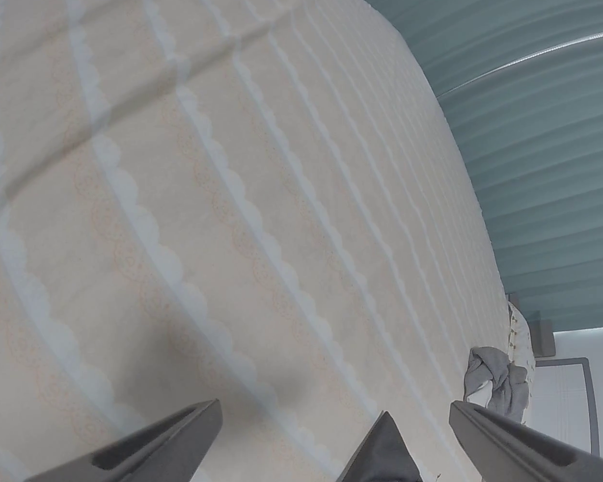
Q1. Which sits further from the lens, pixel (172, 391) or pixel (411, 271)? Reply in plain English.
A1. In this photo, of pixel (411, 271) and pixel (172, 391), the more distant one is pixel (411, 271).

Q2. Let me know the depth of pixel (126, 317). Reply in plain English.
A2. The camera sees pixel (126, 317) at a depth of 125 millimetres.

Q3. Tell me the distance from the camera to pixel (429, 200). Reply in plain English.
A3. The distance between the camera and pixel (429, 200) comes out to 483 millimetres.

Q4. Could you estimate how far pixel (202, 385) is from the camera? Reply in plain English.
A4. Pixel (202, 385) appears at a camera distance of 138 millimetres.

Q5. Tell me how far into the scene pixel (555, 371) sits, measured from the camera. Reply in plain English.
A5. Pixel (555, 371) appears at a camera distance of 845 millimetres.

Q6. What's the camera's distance to pixel (111, 392)? Reply in plain English.
A6. The distance between the lens and pixel (111, 392) is 105 millimetres.

Q7. Pixel (429, 200) from pixel (411, 271), distance? Reply in plain English.
A7. Pixel (429, 200) and pixel (411, 271) sit about 212 millimetres from each other.

